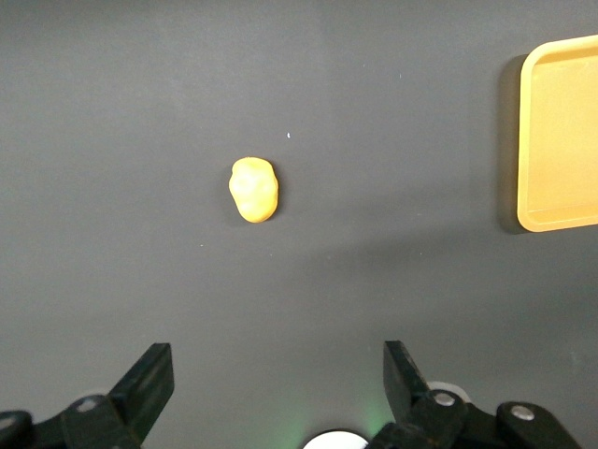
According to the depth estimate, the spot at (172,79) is 0.51 m from the camera.
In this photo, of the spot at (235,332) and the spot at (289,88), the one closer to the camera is the spot at (289,88).
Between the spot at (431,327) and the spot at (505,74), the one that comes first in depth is the spot at (505,74).
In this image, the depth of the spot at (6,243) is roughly 0.57 m.
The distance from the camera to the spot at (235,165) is 0.51 m.
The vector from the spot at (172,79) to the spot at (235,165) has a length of 0.15 m.
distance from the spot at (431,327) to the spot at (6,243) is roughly 0.71 m
